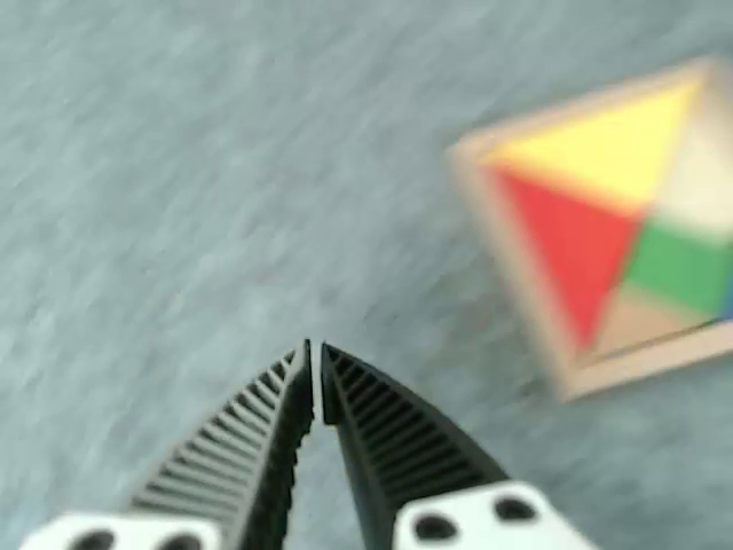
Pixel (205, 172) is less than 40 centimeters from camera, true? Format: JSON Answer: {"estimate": true}
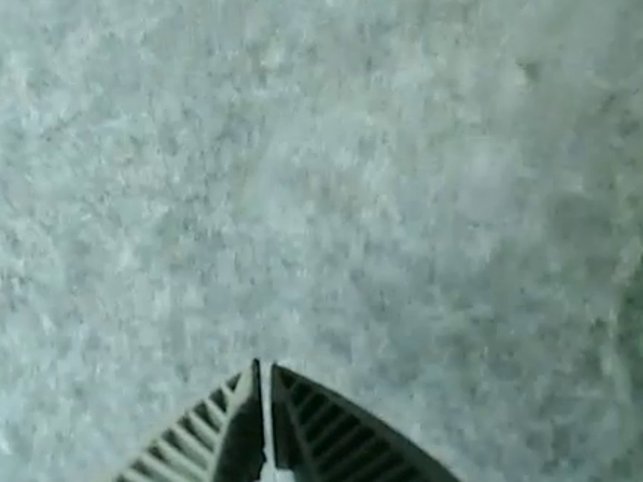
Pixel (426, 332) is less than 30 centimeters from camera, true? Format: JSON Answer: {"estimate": true}
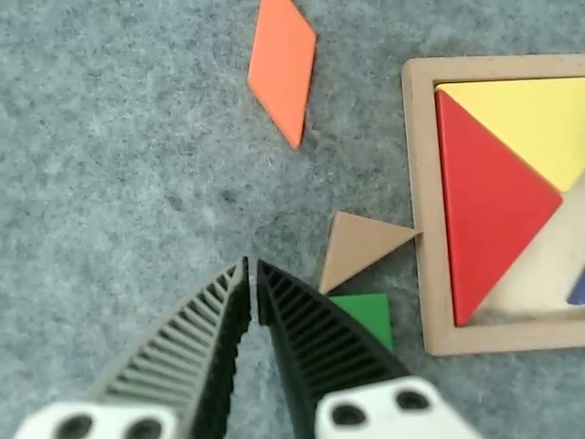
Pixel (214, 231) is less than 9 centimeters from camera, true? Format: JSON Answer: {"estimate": false}
